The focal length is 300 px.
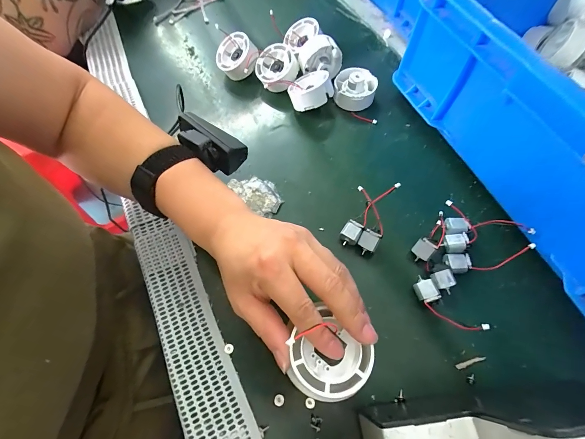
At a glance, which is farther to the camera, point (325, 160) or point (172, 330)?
point (325, 160)

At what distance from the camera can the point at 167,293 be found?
28.8cm

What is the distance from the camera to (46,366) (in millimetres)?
159

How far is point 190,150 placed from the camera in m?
0.28

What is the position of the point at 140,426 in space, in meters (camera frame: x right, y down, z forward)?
(-0.139, 0.189, 0.270)

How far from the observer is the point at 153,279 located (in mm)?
293

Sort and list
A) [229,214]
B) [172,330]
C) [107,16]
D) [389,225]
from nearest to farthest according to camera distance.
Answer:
[229,214] < [172,330] < [389,225] < [107,16]

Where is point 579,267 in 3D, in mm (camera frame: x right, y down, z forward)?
(242, 41, 249)

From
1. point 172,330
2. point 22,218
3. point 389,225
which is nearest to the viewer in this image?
point 22,218

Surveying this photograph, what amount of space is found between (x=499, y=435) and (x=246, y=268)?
175 mm

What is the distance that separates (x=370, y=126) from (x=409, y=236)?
157mm

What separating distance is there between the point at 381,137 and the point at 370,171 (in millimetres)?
54

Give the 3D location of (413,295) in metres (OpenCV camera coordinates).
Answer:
(0.119, 0.074, 0.290)

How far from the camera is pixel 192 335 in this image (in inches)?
10.65

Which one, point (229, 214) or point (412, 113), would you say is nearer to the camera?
point (229, 214)

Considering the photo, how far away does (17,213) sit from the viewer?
15.9 centimetres

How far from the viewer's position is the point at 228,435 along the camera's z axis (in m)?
0.24

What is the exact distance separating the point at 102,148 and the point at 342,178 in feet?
0.80

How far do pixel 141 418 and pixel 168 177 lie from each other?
22.1cm

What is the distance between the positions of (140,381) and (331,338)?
0.671ft

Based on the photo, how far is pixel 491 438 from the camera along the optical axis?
170 millimetres

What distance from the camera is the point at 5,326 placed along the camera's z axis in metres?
0.14

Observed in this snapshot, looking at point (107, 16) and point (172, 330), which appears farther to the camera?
point (107, 16)
